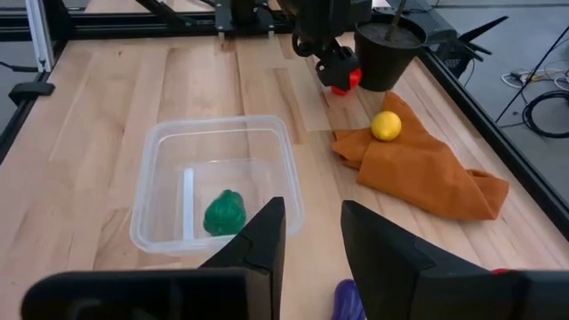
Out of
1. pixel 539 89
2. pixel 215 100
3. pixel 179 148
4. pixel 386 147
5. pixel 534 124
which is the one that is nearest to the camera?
pixel 179 148

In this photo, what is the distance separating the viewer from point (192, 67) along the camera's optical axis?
0.552m

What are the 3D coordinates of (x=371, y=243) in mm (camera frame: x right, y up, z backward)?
(24, -22, -80)

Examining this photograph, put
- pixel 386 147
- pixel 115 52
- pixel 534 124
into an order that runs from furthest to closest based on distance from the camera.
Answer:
pixel 534 124 → pixel 115 52 → pixel 386 147

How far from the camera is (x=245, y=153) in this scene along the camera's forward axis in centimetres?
42.3

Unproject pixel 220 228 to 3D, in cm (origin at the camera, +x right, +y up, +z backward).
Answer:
(-6.7, -6.9, -30.8)

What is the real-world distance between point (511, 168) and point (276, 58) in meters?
0.452

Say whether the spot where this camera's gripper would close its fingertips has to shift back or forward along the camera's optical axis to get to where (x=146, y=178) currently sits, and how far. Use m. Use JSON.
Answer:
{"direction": "forward", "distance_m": 0.194}

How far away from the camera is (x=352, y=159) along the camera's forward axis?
0.407 m

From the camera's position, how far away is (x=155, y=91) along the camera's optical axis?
500mm

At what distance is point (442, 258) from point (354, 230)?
0.098 feet

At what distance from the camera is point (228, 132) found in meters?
0.387

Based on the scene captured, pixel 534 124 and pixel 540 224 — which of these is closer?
pixel 540 224

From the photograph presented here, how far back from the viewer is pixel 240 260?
6.3 centimetres

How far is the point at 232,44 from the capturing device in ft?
2.004

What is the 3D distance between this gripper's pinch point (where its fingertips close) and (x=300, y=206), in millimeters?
187

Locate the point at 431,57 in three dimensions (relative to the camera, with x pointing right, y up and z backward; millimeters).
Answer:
(316, 226, -610)

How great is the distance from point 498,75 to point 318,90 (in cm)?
223.8

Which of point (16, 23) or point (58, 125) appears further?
point (16, 23)

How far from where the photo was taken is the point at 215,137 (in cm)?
38.8

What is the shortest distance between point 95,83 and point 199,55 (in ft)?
0.635

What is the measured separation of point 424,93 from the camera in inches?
21.60

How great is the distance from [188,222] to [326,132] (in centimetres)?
24.8

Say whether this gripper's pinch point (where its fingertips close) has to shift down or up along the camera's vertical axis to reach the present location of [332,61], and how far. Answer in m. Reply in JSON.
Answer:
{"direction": "up", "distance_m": 0.158}

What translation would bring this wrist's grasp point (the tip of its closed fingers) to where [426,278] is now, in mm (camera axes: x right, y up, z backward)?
(18, -4, 52)

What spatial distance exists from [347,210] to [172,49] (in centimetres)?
59.8

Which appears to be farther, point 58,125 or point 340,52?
point 58,125
